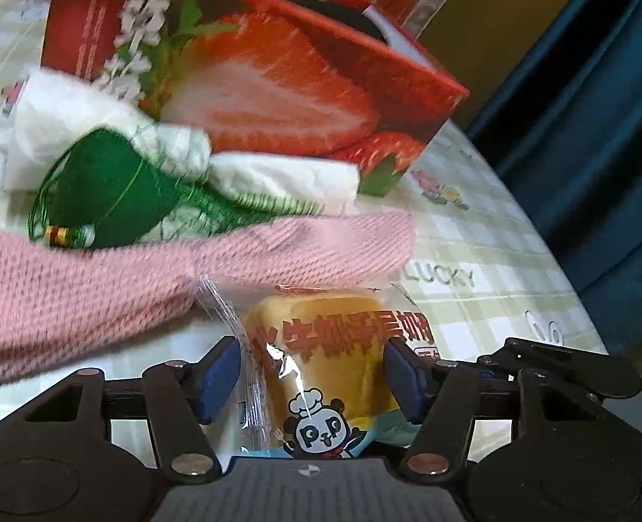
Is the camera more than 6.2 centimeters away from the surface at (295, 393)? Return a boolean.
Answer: true
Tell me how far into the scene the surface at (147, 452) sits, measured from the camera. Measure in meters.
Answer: It's about 0.145 meters away.
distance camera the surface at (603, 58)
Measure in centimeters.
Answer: It's about 47.4 centimeters away.
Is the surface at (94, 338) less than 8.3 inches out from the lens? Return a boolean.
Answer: true
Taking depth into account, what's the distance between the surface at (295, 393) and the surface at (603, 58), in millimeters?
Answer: That's roughly 693 millimeters.
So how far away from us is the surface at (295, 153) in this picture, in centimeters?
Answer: Roughly 29.7 centimeters from the viewpoint.
